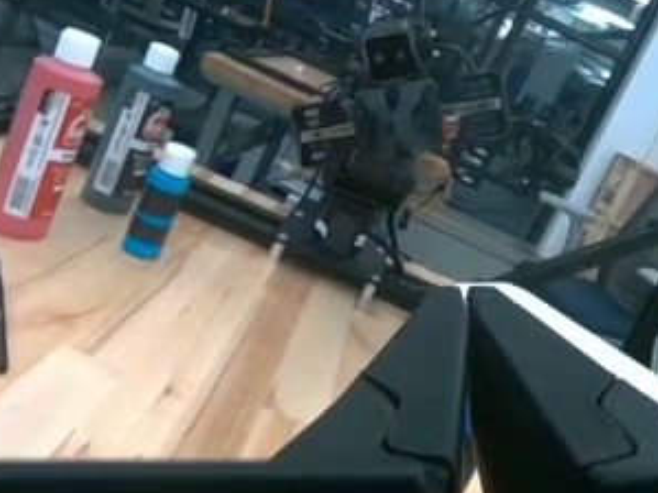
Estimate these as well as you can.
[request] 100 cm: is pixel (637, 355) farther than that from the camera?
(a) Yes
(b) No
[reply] b
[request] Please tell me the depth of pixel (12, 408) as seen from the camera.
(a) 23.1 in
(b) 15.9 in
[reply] b
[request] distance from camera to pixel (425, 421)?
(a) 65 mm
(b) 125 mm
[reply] a
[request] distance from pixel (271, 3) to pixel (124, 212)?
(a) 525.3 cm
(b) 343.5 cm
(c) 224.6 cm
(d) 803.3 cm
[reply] b
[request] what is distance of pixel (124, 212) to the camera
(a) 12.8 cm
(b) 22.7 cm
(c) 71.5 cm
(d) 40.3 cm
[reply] c
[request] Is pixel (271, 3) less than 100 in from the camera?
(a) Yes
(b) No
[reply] b
